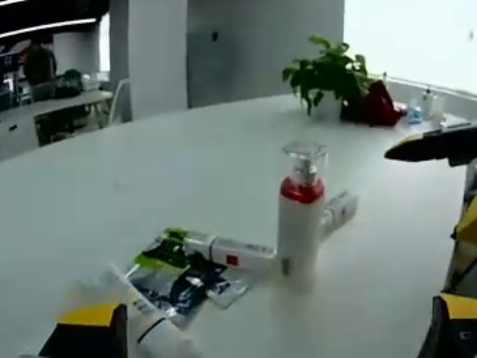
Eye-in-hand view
Which way should the gripper drift, left or right, to steer clear of the potted plant?
Answer:
left
If the potted plant must end up exactly halfway across the photo, which way does it travel, left or right?
Answer:
left
Suppose the bottle near (301, 188) and the potted plant traded spots. Would the bottle near (301, 188) then be nearer the camera than the potted plant?
Answer:
no
If the photo is rotated 90 degrees clockwise, which ends up farther right: the bottle near (301, 188) or the potted plant?
Answer:
the potted plant
